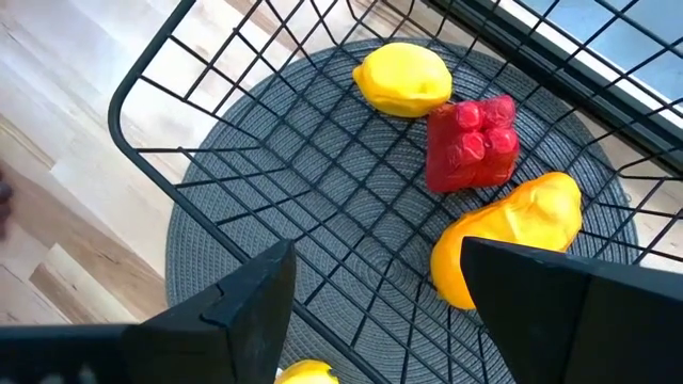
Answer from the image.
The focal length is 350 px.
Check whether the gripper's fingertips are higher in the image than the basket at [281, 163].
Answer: Nope.
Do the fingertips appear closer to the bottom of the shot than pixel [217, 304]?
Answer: Nope.
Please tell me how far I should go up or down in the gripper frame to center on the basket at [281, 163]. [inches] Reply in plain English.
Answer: The gripper's vertical error to the basket at [281, 163], expressed in its own frame, is 1 inch down.
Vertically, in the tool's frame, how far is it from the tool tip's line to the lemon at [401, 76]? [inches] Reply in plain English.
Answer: The gripper-frame vertical offset from the gripper line to the lemon at [401, 76] comes out to 2 inches up.
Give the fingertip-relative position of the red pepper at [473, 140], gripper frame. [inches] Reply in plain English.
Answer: The arm brings its fingertips to the red pepper at [473, 140] by translating the gripper 2 inches to the right, 1 inch up and 4 inches forward.
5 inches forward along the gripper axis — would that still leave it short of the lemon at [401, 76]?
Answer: yep
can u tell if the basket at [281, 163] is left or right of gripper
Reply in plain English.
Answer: In the photo, the basket at [281, 163] is found to the left of the gripper.
